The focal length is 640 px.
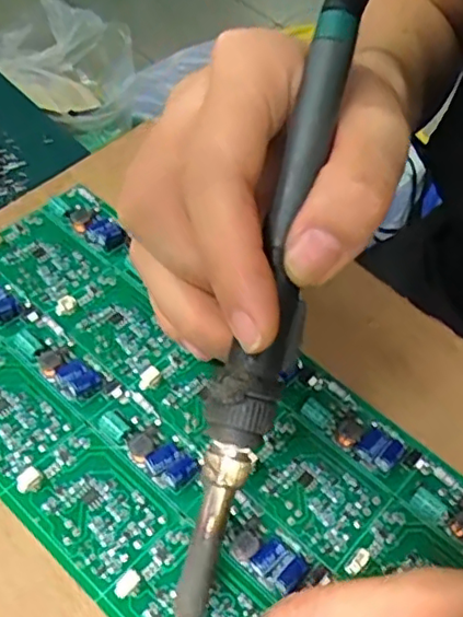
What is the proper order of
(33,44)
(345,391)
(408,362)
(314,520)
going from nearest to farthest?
(314,520)
(345,391)
(408,362)
(33,44)

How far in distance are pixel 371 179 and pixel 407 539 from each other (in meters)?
0.110

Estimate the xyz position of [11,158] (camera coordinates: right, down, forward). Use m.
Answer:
(-0.111, -0.076, 0.330)

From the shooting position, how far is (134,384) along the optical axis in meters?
0.219

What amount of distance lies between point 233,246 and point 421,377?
0.121 metres

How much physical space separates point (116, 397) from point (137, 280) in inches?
2.11

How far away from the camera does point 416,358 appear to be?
248 mm

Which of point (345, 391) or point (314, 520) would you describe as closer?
point (314, 520)

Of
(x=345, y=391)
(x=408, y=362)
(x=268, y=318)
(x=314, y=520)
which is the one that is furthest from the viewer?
(x=408, y=362)

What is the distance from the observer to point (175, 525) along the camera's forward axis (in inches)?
7.54

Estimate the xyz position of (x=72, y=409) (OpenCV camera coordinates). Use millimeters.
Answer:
(-53, 34, 213)

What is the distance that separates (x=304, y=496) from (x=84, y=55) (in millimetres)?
801

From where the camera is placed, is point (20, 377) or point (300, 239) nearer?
point (300, 239)

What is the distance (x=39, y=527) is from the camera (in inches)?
7.47

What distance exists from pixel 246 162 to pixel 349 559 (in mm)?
119

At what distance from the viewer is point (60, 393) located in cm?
21.7

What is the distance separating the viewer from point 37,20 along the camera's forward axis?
0.861m

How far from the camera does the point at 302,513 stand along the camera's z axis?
0.195 meters

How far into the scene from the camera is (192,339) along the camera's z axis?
18.9 centimetres

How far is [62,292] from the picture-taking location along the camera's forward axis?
24.3 centimetres

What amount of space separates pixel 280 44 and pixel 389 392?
0.131 metres

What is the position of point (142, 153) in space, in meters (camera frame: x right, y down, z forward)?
(-0.024, -0.043, 0.179)

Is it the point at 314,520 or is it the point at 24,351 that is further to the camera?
the point at 24,351
